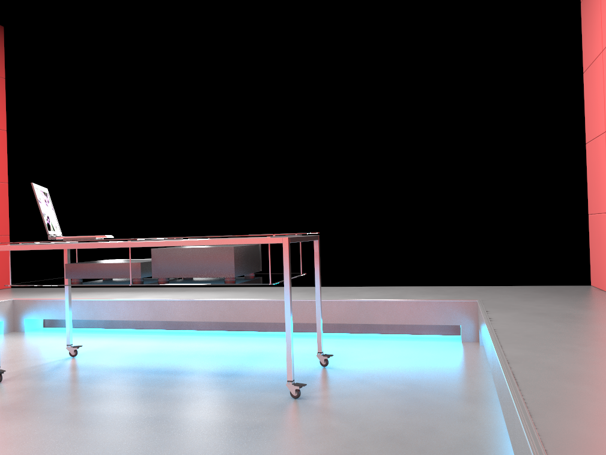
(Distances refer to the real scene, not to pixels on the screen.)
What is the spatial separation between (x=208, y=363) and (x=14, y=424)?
1.03m

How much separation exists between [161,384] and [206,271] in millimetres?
571

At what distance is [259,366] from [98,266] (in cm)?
96

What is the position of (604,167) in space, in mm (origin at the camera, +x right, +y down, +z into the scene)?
(1887, -372, 3328)

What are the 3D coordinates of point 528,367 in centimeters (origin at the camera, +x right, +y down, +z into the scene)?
(70, 44, 166)

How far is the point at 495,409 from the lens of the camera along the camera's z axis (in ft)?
6.60

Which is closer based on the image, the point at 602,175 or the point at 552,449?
the point at 552,449

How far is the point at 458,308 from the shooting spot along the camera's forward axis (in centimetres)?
322

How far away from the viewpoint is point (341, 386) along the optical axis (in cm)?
238

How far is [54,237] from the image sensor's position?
8.52 ft

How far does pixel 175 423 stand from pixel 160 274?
795mm

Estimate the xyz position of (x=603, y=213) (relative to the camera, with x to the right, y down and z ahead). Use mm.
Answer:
(1914, -88, 3382)

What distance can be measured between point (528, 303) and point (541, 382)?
5.36 ft

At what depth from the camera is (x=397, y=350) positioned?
9.97ft

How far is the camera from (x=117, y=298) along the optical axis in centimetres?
392

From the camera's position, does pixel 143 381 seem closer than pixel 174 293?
Yes

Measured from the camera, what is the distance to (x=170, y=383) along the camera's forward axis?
8.24 feet

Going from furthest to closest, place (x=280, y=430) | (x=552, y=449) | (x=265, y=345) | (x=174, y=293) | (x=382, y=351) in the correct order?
(x=174, y=293) → (x=265, y=345) → (x=382, y=351) → (x=280, y=430) → (x=552, y=449)

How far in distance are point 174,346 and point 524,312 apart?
207cm

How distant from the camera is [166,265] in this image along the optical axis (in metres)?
2.55

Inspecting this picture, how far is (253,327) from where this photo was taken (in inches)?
149

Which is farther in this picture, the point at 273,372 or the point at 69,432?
the point at 273,372

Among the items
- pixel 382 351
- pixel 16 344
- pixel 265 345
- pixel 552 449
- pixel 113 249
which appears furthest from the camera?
pixel 113 249
